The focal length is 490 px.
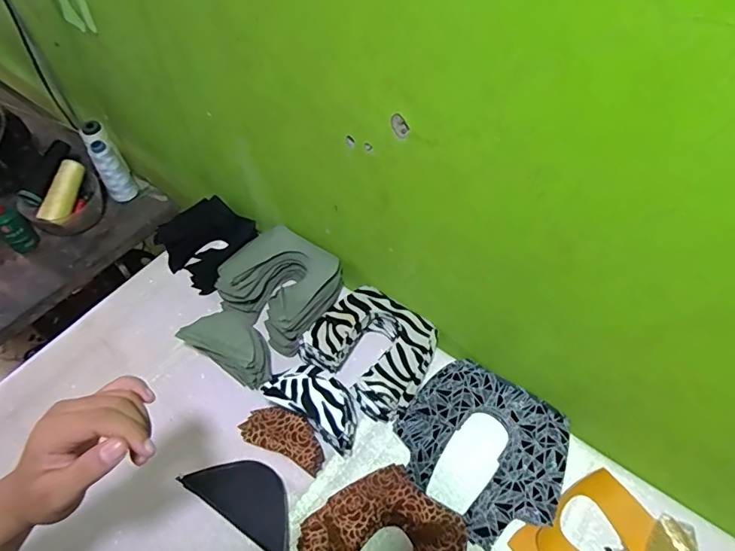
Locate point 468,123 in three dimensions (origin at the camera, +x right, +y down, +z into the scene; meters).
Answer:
(0.083, -0.124, 0.398)

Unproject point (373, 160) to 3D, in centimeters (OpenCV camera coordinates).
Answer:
(0.7, -12.2, 51.6)

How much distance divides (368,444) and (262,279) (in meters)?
0.28

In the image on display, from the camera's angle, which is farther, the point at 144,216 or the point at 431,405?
the point at 144,216

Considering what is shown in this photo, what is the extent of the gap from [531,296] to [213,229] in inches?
20.37

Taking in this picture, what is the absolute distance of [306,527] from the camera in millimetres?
541

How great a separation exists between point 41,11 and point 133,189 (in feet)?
1.17

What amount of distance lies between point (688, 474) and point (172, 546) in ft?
1.95

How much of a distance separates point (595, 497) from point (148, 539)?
1.711 ft

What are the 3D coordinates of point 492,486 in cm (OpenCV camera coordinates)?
(14.4, 24.3, 55.8)

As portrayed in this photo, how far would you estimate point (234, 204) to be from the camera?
820 mm

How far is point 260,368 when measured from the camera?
2.047ft

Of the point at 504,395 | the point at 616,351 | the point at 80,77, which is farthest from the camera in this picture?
the point at 80,77

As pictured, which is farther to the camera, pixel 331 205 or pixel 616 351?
pixel 331 205

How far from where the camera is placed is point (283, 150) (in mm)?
623

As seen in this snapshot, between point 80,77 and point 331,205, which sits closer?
point 331,205

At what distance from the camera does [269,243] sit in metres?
0.73

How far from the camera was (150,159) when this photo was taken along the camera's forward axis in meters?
0.90

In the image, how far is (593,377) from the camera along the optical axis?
1.750 ft

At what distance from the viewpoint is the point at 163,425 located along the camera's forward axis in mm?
641

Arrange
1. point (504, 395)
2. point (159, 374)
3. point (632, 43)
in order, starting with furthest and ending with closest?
point (159, 374)
point (504, 395)
point (632, 43)

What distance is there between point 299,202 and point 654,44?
1.602 feet

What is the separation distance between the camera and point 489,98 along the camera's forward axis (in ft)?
1.21
